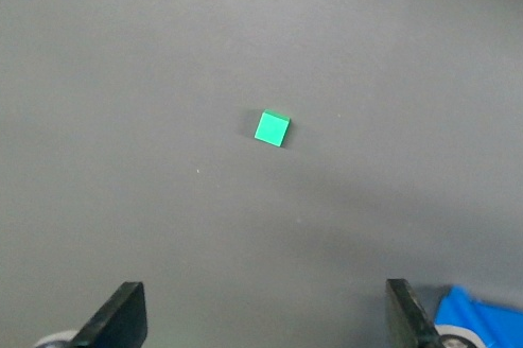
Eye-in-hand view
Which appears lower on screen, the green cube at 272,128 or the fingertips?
The fingertips.
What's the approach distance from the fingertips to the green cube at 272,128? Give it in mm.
370 mm.
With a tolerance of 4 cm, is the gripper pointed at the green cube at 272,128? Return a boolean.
False
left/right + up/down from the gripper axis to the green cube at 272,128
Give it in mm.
Left 17 mm and up 60 mm.
